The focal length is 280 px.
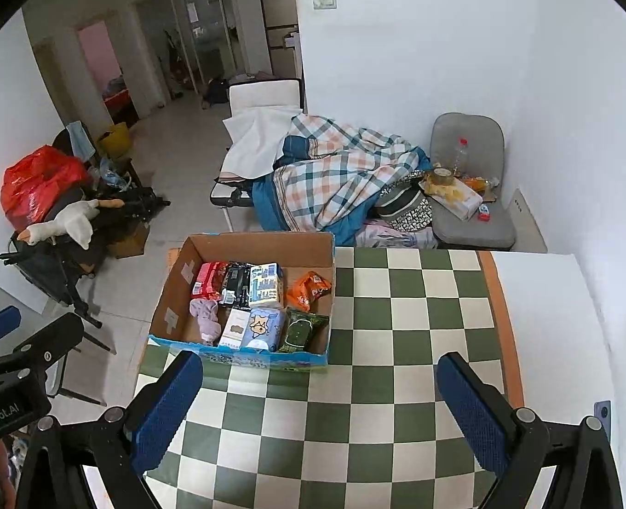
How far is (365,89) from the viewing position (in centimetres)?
104.5

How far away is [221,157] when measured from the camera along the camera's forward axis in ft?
7.691

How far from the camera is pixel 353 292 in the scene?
1.932 ft

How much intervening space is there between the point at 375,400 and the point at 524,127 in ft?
4.040

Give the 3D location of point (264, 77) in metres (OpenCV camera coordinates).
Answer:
(-0.663, -2.406, 3.259)

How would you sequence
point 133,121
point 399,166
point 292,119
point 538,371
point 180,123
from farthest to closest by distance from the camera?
point 133,121 → point 180,123 → point 292,119 → point 399,166 → point 538,371

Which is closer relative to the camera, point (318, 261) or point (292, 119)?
point (318, 261)

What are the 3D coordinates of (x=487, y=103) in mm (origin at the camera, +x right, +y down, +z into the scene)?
(759, -679, 945)

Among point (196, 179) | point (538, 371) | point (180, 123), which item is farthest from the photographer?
point (180, 123)

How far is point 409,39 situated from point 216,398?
1.304 m

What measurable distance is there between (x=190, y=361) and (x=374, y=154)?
1172mm

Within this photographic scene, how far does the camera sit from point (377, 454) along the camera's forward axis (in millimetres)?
384

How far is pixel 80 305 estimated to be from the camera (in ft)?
4.267

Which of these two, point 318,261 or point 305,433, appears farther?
point 318,261

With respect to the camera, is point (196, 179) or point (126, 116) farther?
point (126, 116)

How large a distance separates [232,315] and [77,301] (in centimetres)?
150.4

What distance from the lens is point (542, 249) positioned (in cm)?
81.5

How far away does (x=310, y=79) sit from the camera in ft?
3.431

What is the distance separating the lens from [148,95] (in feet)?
11.462

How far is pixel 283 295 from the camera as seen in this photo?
0.578m

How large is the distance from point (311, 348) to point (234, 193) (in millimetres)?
981

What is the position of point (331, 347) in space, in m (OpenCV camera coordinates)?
(0.036, 0.176, 0.518)

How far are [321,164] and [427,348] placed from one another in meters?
0.850
